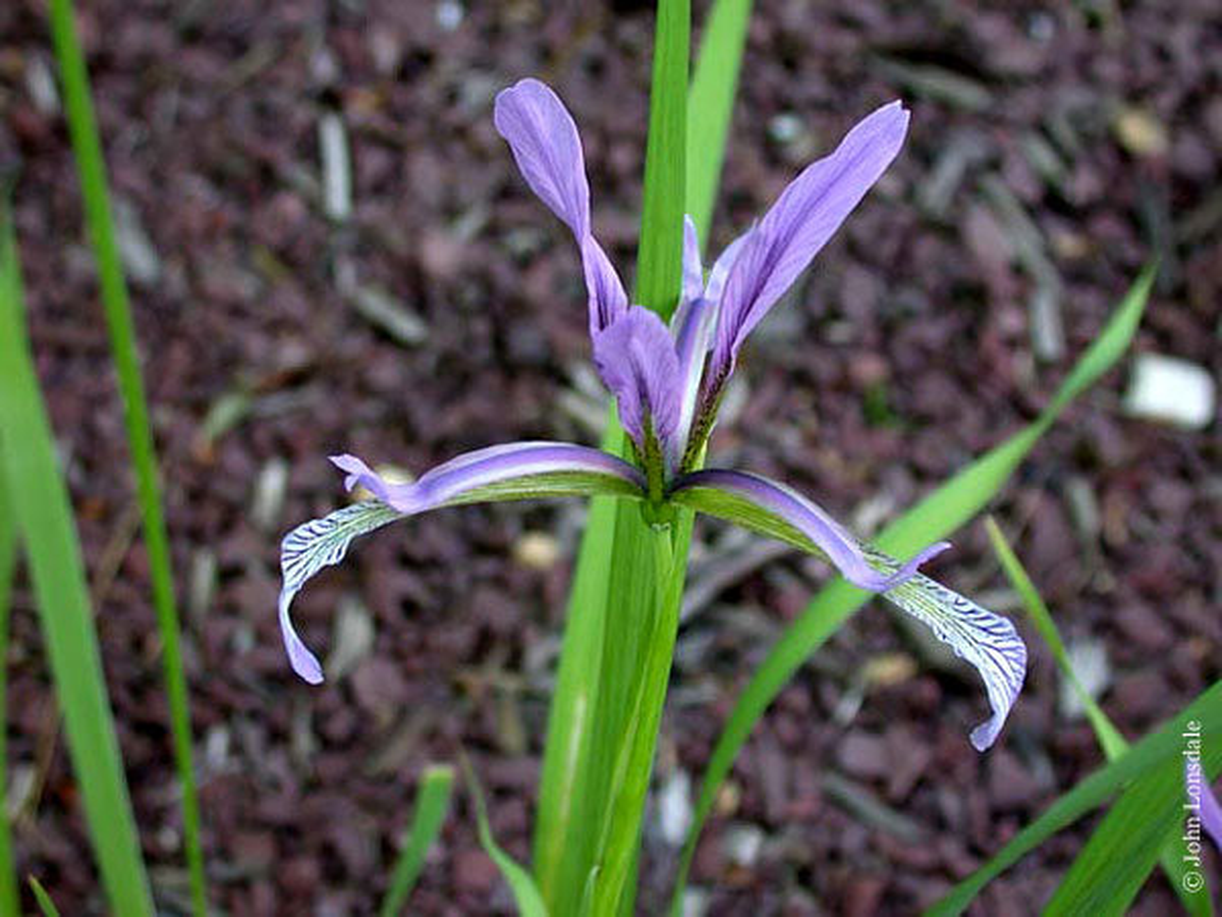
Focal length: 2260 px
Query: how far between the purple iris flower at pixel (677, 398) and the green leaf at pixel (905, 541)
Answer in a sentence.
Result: The direct distance between the purple iris flower at pixel (677, 398) and the green leaf at pixel (905, 541) works out to 0.062 m.
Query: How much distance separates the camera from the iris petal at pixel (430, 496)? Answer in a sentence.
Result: The camera sees the iris petal at pixel (430, 496) at a depth of 0.214 m.
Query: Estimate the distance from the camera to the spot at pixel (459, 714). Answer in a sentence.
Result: In this image, the depth of the spot at pixel (459, 714) is roughly 0.395 m.
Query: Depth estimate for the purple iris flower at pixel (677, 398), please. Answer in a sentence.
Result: From the viewpoint of this photo, the purple iris flower at pixel (677, 398) is 0.225 m away.
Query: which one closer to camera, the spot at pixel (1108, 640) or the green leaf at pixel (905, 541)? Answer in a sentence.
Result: Of the spot at pixel (1108, 640) and the green leaf at pixel (905, 541), the camera is closer to the green leaf at pixel (905, 541).
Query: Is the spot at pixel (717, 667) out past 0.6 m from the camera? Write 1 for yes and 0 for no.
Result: 0
